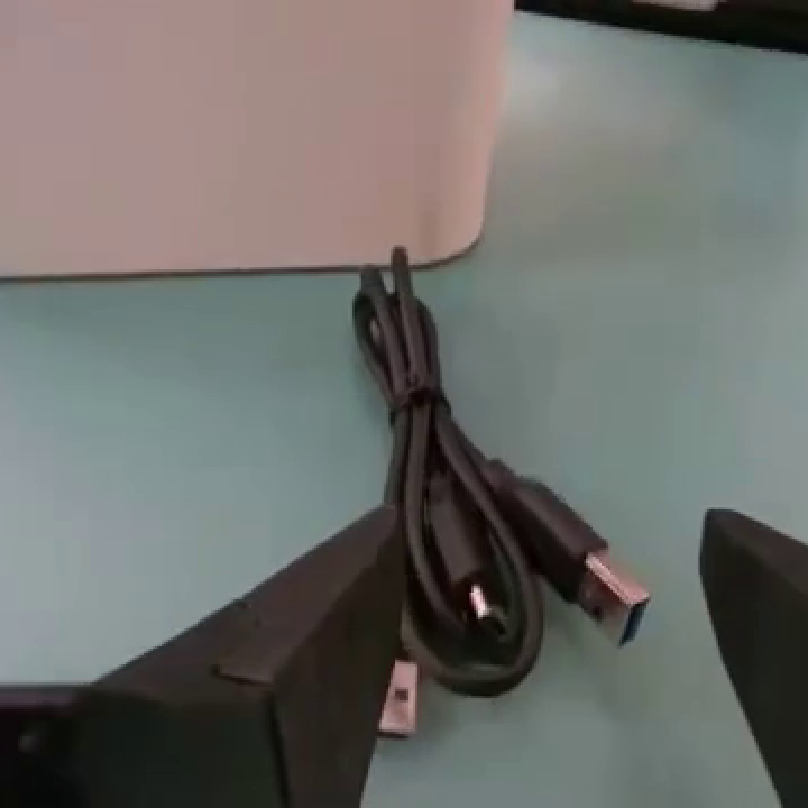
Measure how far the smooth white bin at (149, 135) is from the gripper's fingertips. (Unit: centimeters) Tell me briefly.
approx 14.8 centimetres
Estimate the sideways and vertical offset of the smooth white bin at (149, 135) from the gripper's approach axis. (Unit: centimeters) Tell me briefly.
You'd move 9.6 centimetres left and 5.8 centimetres up.
